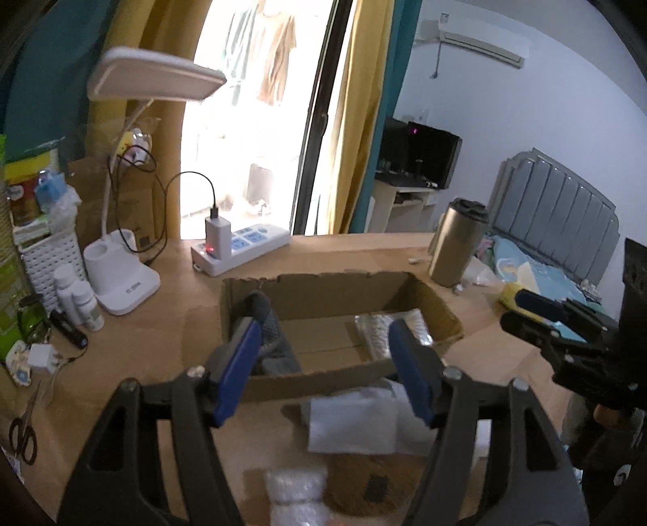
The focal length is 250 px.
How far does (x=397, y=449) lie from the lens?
180 millimetres

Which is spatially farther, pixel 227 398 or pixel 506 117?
pixel 506 117

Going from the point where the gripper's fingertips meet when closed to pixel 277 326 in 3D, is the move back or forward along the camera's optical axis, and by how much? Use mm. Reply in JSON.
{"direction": "forward", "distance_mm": 109}

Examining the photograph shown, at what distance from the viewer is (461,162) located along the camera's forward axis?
170.4 centimetres

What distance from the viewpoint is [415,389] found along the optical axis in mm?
79

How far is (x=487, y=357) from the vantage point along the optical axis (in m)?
0.294

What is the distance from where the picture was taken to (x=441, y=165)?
1.594 m

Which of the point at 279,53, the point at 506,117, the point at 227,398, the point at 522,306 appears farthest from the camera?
the point at 506,117

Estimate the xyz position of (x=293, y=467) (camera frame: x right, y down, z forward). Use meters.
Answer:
(-0.024, 0.176, 0.157)

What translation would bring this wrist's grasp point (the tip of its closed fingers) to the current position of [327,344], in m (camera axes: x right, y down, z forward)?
(0.007, 0.064, 0.156)

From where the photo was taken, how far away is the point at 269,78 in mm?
1241

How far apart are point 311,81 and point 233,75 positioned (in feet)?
1.603

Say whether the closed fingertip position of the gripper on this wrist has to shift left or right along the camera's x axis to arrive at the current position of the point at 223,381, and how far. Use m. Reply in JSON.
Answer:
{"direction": "left", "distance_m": 0.033}

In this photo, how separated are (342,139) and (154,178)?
754 millimetres

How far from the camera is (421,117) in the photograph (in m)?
1.710

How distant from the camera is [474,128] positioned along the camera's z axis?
1.543m

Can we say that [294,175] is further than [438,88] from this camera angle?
No

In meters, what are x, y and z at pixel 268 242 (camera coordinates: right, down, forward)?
(-0.095, -0.033, 0.436)

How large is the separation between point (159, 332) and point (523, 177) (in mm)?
2327

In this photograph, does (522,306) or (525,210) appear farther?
(525,210)

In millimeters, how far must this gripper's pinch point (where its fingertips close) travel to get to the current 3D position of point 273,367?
88

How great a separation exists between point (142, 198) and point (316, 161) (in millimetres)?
1039

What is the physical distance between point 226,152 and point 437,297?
165.3cm

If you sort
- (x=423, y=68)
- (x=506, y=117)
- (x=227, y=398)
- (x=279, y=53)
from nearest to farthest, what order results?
1. (x=227, y=398)
2. (x=279, y=53)
3. (x=506, y=117)
4. (x=423, y=68)

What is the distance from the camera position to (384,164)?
5.379 ft

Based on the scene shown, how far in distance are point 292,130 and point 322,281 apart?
144.3 centimetres

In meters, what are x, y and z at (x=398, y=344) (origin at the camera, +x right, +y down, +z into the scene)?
(0.034, 0.037, 0.102)
